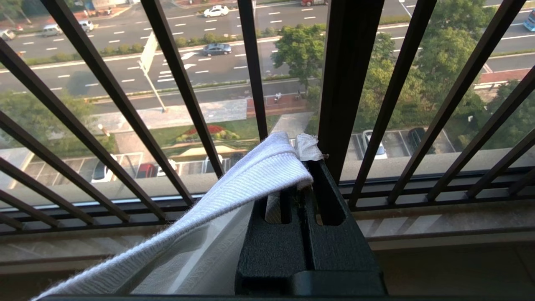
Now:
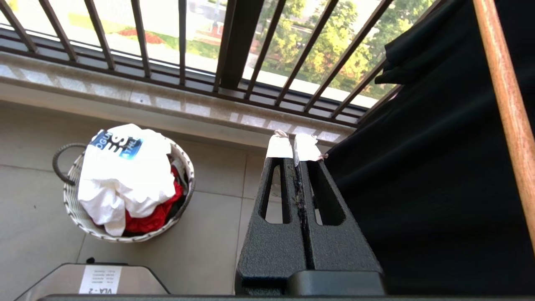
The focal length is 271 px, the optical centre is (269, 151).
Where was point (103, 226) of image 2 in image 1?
out of view
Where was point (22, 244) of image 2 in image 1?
out of view
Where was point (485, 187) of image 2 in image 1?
out of view
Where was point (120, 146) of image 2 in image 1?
out of view
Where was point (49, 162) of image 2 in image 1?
out of view
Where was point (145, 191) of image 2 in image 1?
out of view
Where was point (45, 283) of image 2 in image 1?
out of view
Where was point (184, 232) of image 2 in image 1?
out of view
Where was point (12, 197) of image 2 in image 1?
out of view
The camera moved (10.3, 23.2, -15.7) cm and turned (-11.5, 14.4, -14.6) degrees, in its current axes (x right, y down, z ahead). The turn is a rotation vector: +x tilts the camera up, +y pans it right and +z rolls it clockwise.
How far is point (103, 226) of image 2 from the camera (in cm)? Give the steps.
Match in image 1: out of view, so can't triangulate
Estimated depth ~ 79.5 cm
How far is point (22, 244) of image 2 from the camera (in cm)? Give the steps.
Match in image 1: out of view, so can't triangulate
Estimated depth ~ 95.6 cm
